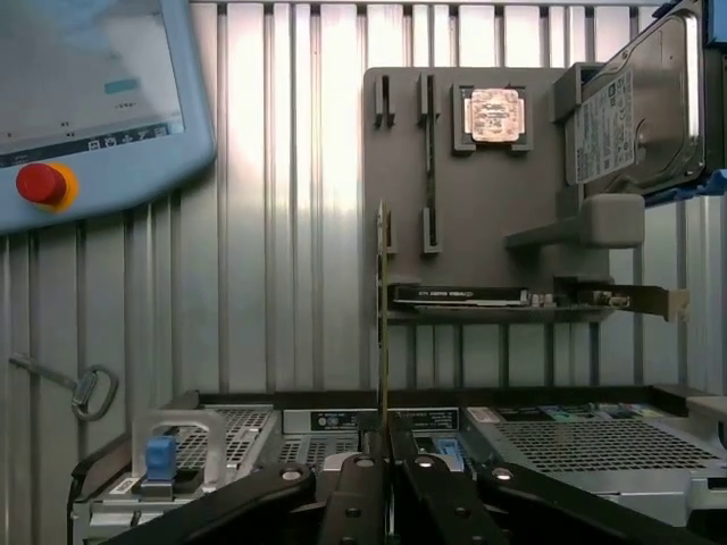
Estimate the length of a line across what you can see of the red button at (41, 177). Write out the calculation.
True size ≈ 2.9 cm
Edge pixels: (41, 164), (41, 203)
Apparent size = 203 - 164 = 39 px
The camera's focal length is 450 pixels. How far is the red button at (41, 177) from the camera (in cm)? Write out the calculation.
Distance from the camera = focal length * true size / apparent size = 450 * 2.9 / 39 = 33.5 cm
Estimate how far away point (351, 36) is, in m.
0.383
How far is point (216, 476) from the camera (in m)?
0.231
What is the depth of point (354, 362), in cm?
37.9
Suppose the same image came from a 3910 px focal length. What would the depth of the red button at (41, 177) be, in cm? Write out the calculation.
Distance from the camera = focal length * true size / apparent size = 3910 * 2.9 / 39 = 290.7 cm
